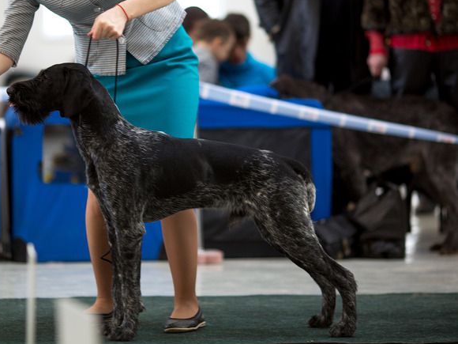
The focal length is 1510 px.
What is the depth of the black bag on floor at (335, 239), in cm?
892.2
